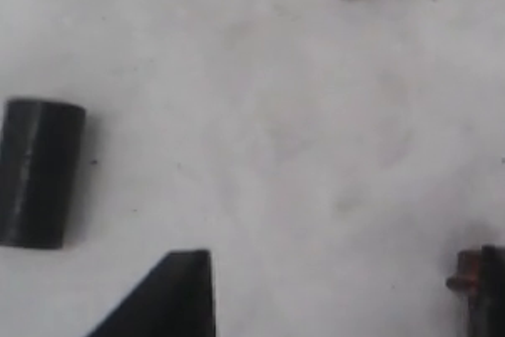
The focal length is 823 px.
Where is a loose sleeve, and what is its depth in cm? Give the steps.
Pixel: (34, 171)
Opposite edges: (20, 247), (49, 101)
Span in pixels = √((49 − 20)² + (247 − 101)²) = 149 px
True span ≈ 3.3 cm
Distance from the camera = focal length × true span / span in pixels = 823 × 3.3 / 149 = 18.2 cm
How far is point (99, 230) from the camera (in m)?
0.20
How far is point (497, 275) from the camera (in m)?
0.10
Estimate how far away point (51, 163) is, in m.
0.19
